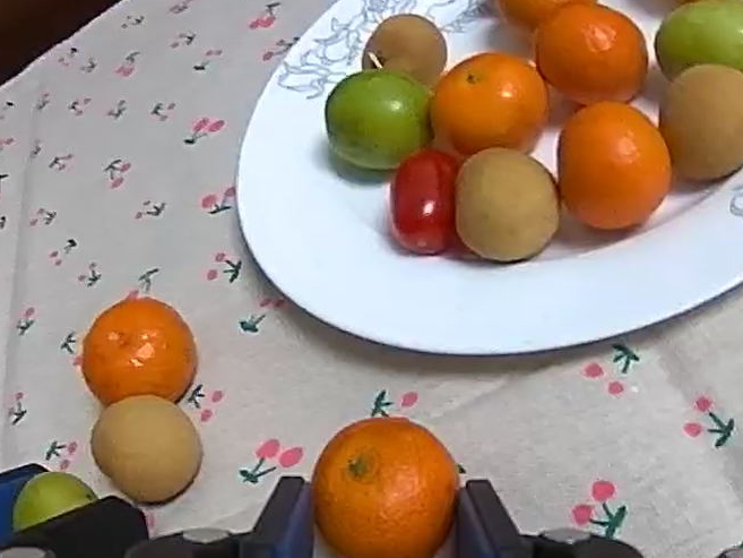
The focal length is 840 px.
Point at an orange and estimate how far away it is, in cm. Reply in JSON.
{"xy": [381, 487], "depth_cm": 14.4}
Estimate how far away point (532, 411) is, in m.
0.182
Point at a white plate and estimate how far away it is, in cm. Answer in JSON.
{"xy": [312, 221], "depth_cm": 24.0}
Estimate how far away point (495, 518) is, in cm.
12.0
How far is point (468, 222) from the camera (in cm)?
19.9
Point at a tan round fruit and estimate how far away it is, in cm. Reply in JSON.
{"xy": [507, 206], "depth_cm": 19.3}
